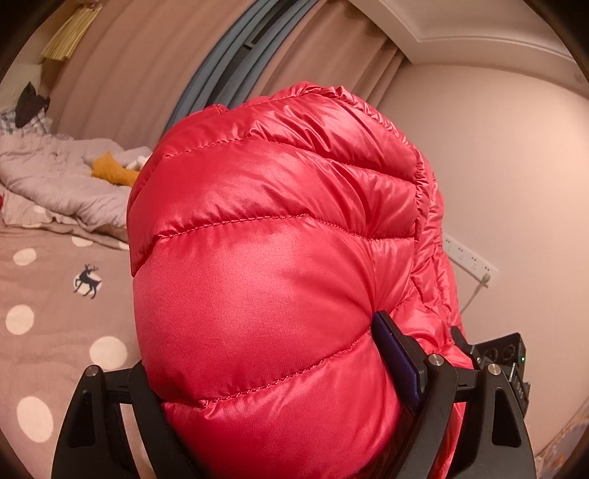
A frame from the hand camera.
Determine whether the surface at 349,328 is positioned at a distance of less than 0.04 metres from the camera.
no
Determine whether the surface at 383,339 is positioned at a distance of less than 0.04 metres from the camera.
no
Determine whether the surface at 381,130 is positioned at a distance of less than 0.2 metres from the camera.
yes
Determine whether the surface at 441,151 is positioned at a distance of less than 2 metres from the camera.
yes
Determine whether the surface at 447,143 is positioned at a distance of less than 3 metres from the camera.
yes
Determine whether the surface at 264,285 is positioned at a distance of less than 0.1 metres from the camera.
yes
